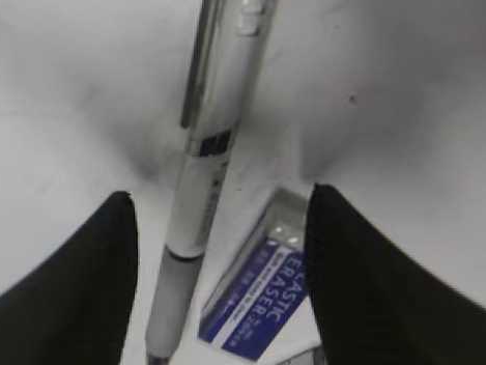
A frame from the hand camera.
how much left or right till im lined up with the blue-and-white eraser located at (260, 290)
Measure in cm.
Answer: Right 1.1 cm
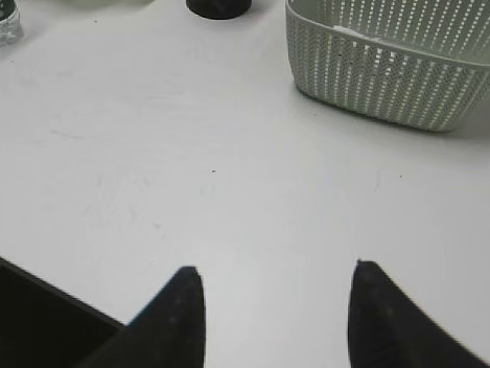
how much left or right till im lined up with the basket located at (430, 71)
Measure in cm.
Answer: Right 13.0 cm
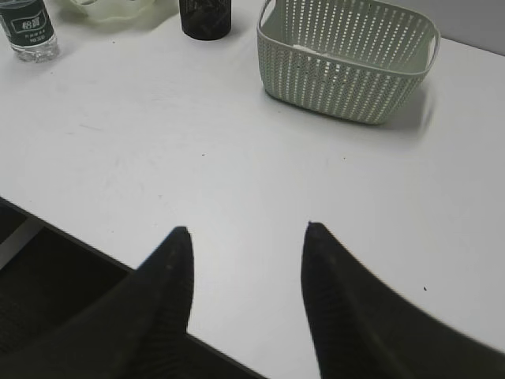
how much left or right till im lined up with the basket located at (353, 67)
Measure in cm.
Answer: Right 11.7 cm
